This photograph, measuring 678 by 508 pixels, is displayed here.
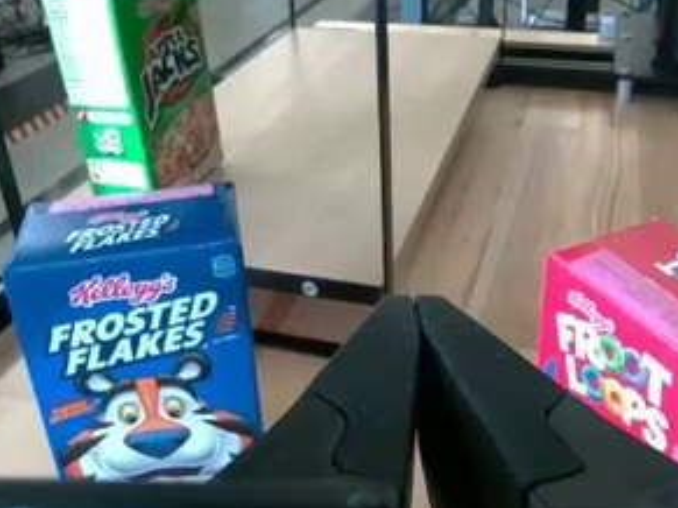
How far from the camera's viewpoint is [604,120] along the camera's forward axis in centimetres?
60.6

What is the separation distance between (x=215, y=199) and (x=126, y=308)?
0.150 ft

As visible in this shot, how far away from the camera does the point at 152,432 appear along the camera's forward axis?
0.867 feet

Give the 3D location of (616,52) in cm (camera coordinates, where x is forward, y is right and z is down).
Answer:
(67.0, 25.2, -18.3)

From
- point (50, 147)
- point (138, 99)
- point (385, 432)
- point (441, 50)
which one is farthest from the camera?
point (50, 147)

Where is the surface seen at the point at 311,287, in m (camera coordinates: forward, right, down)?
(0.351, -0.013, 0.015)

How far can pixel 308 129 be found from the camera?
500mm

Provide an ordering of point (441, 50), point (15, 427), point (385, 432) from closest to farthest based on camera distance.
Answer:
point (385, 432)
point (15, 427)
point (441, 50)

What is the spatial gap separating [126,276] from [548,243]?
0.289 meters

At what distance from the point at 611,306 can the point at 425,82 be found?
39.6 cm

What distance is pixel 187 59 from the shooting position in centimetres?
41.9

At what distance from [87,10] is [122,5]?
0.054ft

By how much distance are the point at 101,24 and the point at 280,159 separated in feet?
0.466

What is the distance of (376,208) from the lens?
15.88 inches

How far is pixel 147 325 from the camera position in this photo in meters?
0.242

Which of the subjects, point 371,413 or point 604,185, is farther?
point 604,185

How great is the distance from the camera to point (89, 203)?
25.4cm

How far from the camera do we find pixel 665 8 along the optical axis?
2.042 feet

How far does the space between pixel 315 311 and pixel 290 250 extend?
0.141 ft

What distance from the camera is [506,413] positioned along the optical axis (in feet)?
0.232

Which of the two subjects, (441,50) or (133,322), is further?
(441,50)

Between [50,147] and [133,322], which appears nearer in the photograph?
[133,322]

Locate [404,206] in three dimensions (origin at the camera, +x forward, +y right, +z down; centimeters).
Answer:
(40.6, 3.5, -2.6)
